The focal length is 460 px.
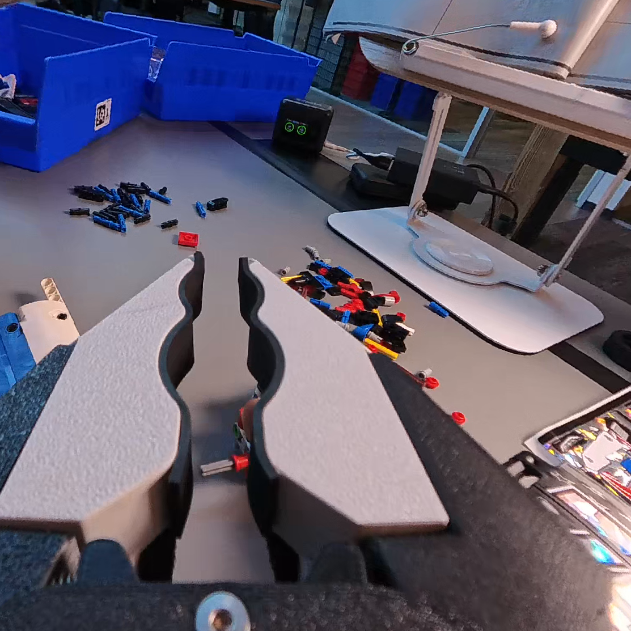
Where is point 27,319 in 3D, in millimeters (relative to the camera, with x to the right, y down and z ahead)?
(-151, 1, 211)

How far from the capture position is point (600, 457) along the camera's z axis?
0.297m

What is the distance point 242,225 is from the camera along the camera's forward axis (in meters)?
0.421

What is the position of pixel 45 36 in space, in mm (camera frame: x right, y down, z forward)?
(-370, -381, 544)

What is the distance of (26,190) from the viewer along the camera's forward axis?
0.353 meters

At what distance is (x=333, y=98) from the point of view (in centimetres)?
497.5

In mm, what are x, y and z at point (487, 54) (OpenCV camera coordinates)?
(117, -192, 360)

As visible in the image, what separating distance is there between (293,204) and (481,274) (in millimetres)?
194

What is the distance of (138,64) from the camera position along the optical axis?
0.527m

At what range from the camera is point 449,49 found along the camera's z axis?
367 millimetres

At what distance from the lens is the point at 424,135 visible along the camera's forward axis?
4.543m

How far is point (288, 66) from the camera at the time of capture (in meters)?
0.696

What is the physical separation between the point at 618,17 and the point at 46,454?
40.4 centimetres

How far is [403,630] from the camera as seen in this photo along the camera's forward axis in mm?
53
